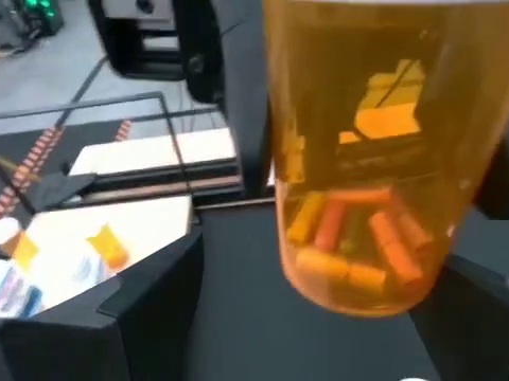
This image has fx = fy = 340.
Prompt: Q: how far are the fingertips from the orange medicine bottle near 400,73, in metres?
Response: 0.073

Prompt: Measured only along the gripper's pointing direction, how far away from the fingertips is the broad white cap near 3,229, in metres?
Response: 0.192

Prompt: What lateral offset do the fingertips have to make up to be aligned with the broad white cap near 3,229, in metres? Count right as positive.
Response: -0.257

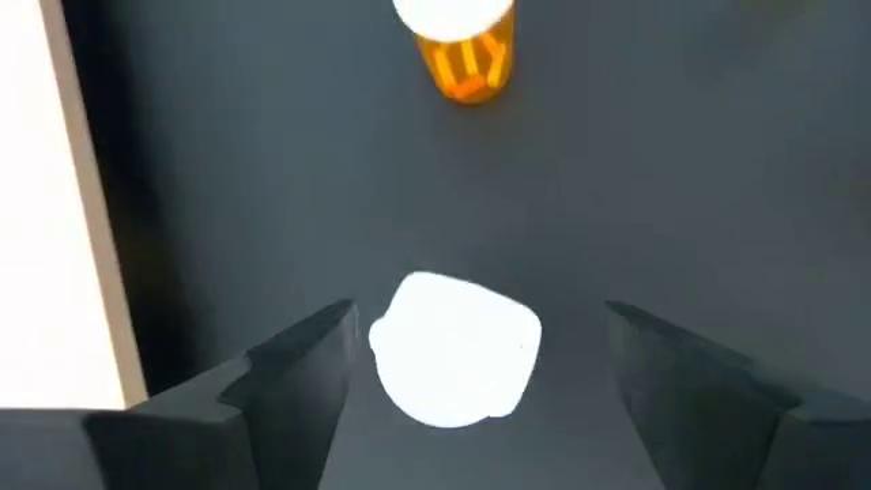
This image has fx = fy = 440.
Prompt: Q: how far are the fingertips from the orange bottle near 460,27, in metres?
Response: 0.102

